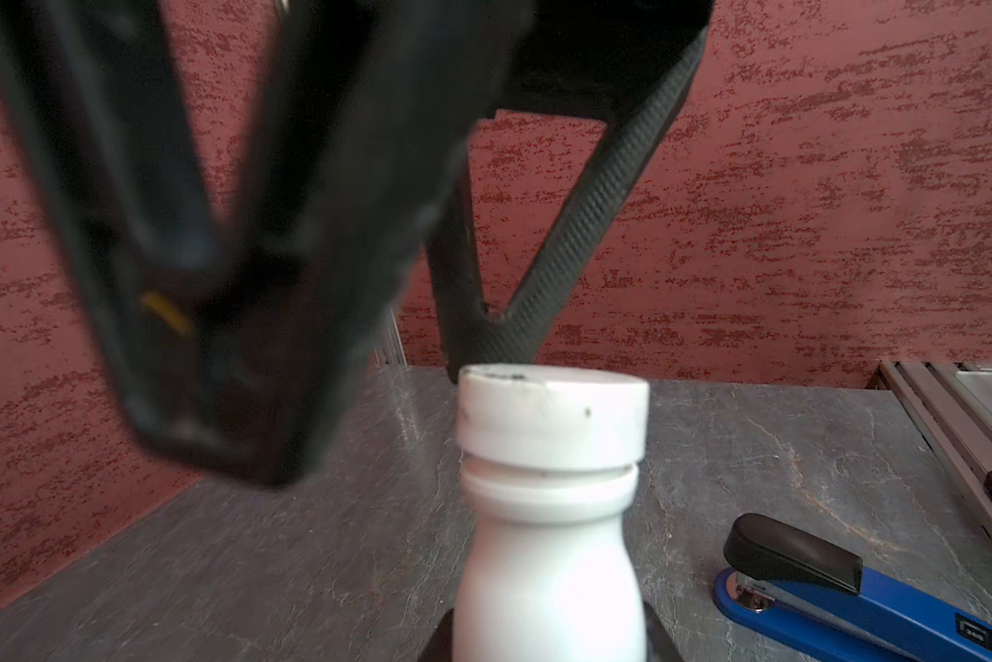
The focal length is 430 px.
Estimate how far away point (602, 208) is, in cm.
9.0
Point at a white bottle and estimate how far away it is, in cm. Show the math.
Location: (549, 621)
Edges: (464, 567), (632, 568)
Size in the image = sqrt((632 - 464)^2 + (568 - 567)^2) = 168 px
Actual size ≈ 2.7 cm
Depth = focal length * actual size / size in the image = 430 * 2.7 / 168 = 6.9 cm
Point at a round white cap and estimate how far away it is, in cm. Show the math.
Location: (545, 418)
Edges: (458, 410), (646, 426)
Size in the image = sqrt((646 - 458)^2 + (426 - 410)^2) = 189 px
Actual size ≈ 2.9 cm
Depth = focal length * actual size / size in the image = 430 * 2.9 / 189 = 6.6 cm
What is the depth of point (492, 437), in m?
0.063
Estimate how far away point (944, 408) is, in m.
0.428
